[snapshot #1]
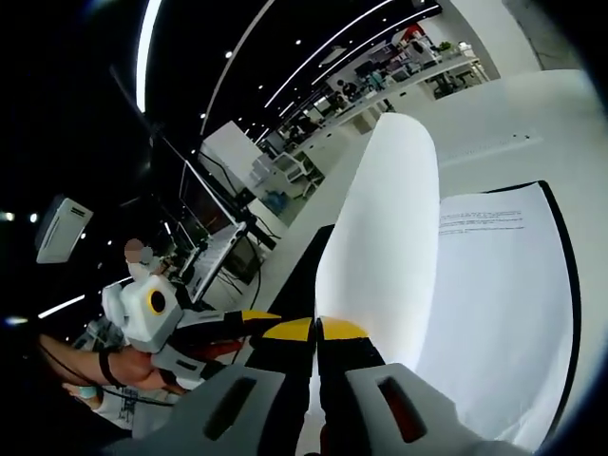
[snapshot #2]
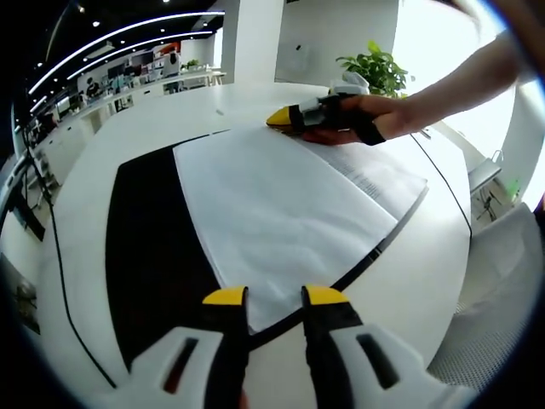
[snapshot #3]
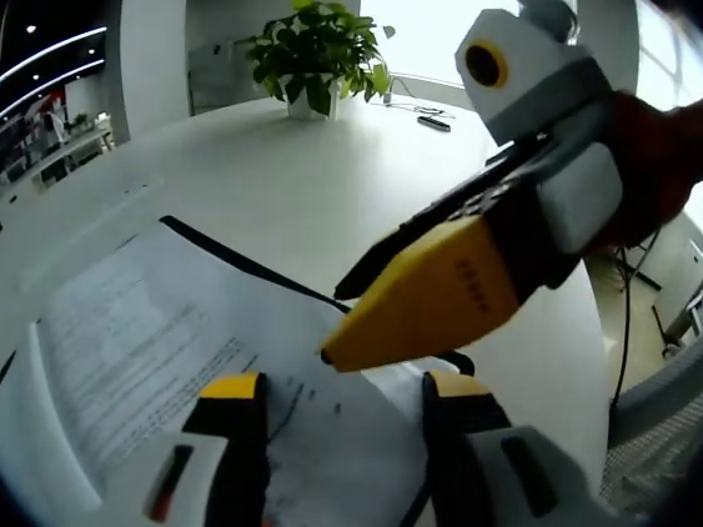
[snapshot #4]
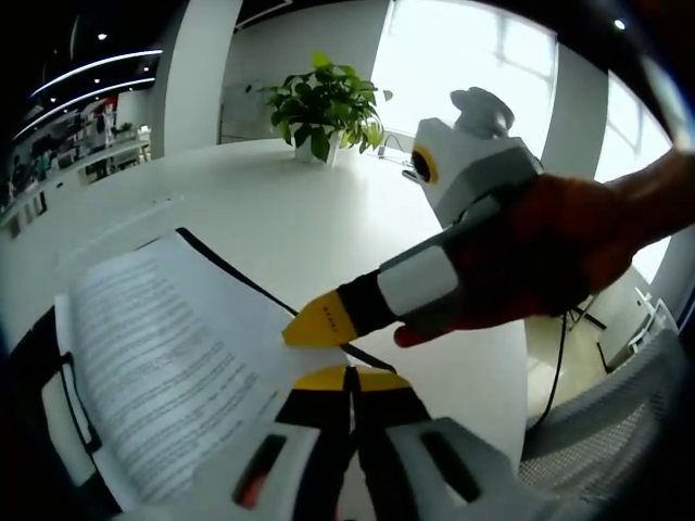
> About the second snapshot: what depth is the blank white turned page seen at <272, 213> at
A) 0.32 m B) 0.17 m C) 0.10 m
B) 0.17 m
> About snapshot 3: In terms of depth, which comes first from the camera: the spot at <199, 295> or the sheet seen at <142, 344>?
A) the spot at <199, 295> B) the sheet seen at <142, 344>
B) the sheet seen at <142, 344>
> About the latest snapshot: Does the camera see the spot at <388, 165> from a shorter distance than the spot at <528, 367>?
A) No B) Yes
A) No
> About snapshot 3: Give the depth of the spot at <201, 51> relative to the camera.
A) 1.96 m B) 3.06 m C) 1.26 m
A) 1.96 m
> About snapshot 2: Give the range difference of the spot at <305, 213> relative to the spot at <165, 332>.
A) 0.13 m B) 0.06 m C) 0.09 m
C) 0.09 m
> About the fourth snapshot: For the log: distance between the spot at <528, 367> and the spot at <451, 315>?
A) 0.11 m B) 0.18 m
B) 0.18 m
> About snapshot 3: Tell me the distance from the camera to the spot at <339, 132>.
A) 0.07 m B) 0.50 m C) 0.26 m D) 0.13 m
B) 0.50 m
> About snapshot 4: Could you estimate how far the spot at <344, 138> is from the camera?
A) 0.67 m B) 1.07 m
A) 0.67 m
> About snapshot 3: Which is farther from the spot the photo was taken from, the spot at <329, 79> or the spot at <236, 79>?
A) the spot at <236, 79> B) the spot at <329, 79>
A) the spot at <236, 79>
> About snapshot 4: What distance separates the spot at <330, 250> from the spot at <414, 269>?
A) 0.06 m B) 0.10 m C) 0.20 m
C) 0.20 m
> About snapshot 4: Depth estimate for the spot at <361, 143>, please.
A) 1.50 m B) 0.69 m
B) 0.69 m
